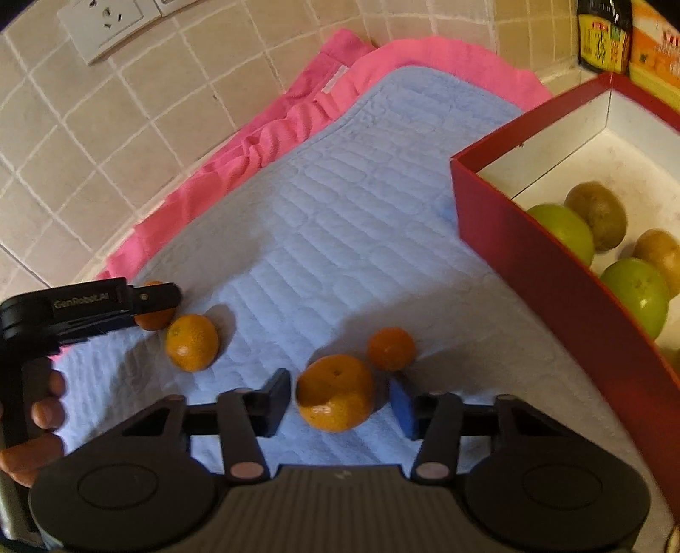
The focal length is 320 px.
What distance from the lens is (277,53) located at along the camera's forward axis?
0.274 metres

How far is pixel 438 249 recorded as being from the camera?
19.5 cm

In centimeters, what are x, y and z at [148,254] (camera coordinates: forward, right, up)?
(27.7, -19.7, 4.8)

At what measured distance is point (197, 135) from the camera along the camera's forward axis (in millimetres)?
290

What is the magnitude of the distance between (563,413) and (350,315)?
13.4 cm

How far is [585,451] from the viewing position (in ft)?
0.168

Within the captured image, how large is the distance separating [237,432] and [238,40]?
1.197ft

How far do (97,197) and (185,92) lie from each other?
0.147 m

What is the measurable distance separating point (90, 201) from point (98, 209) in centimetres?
1.4

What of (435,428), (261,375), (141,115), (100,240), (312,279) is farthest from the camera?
(100,240)

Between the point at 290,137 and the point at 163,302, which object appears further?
the point at 290,137

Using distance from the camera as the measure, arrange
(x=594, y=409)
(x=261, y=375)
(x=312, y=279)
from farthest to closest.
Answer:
(x=312, y=279) > (x=261, y=375) > (x=594, y=409)

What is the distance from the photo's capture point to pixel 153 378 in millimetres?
209

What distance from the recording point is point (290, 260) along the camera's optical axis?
22.4 centimetres

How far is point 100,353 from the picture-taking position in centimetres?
23.9

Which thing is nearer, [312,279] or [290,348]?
[290,348]

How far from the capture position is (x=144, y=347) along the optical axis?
22.7 centimetres

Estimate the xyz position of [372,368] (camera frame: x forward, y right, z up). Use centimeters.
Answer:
(16.9, 1.6, -3.5)

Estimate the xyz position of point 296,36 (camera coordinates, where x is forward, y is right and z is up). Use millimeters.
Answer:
(270, -53, 308)

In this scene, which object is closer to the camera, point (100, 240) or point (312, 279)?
point (312, 279)

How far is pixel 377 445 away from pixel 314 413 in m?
0.038

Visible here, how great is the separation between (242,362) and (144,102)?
27.9 centimetres

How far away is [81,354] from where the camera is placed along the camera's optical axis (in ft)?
0.806
